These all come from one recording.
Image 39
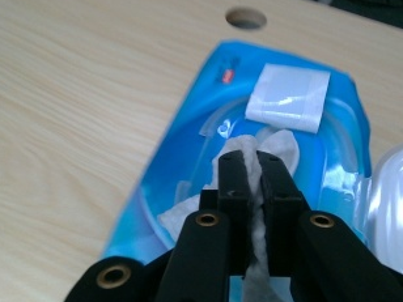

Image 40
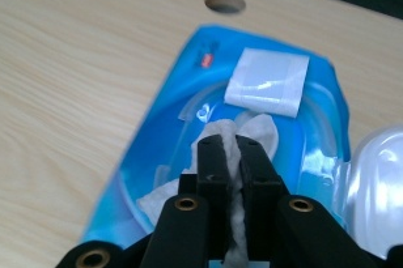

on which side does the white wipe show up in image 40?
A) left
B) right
B
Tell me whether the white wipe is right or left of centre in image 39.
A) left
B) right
B
